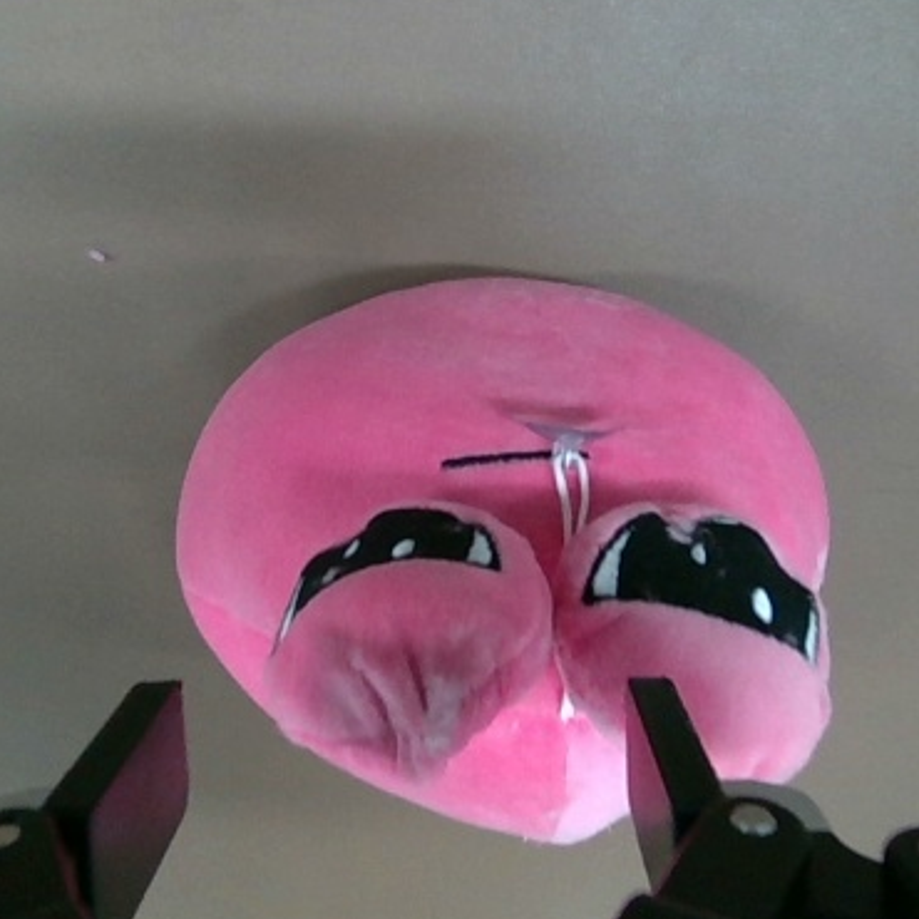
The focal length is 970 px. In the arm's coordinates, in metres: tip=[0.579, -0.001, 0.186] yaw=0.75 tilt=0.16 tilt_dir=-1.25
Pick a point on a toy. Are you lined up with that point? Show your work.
Toy: at (480, 502)
Going straight down, the gripper lands at: (406, 702)
Offset right in the picture ≈ 0.011 m
Offset up in the picture ≈ 0.015 m
Picture right, in the arm's axes = (cos(yaw), sin(yaw)) = (cos(0.75), sin(0.75)) = (0.732, 0.682)
Picture up, in the arm's axes = (-sin(yaw), cos(yaw)) = (-0.682, 0.732)
Move = offset right × picture right + offset up × picture up = 0.011 × (0.732, 0.682) + 0.015 × (-0.682, 0.732) = (-0.002, 0.018) m
New position = tip + move = (0.579, -0.001) + (-0.002, 0.018) = (0.577, 0.017) m
Distance to move = √((-0.002)² + 0.018²) = 0.018 m
Lined up (within 0.02 m)? 0.018 < 0.02, so yes
